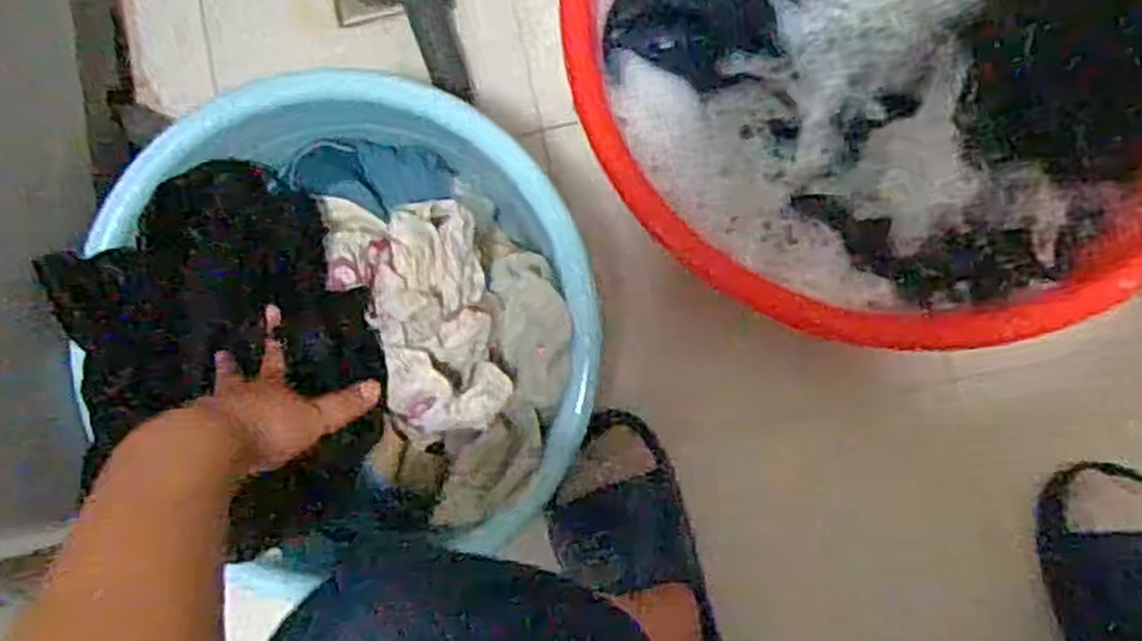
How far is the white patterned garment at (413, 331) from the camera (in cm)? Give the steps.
Endpoints: (363, 208), (420, 442)
Actual span ≈ 16.7 cm
Apparent span = √((420 - 363)² + (442 - 208)²) = 241 px
Focal length ≈ 870 px
Distance from the camera = focal length × actual span / apparent span = 870 × 16.7 / 241 = 60.3 cm
